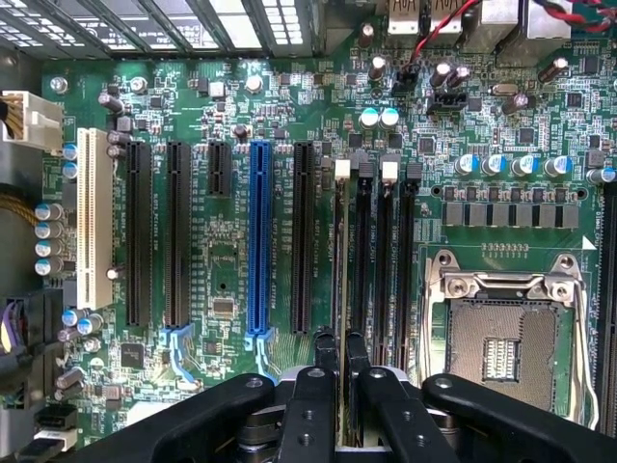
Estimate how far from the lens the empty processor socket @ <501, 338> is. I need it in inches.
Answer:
7.0 inches
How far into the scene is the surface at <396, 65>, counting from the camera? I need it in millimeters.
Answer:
178 millimeters
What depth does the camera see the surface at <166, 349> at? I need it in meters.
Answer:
0.192 meters
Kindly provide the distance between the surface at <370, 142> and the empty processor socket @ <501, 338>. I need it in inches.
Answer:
4.4 inches
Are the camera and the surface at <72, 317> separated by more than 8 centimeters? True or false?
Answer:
true
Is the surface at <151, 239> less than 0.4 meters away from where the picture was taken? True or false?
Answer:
true
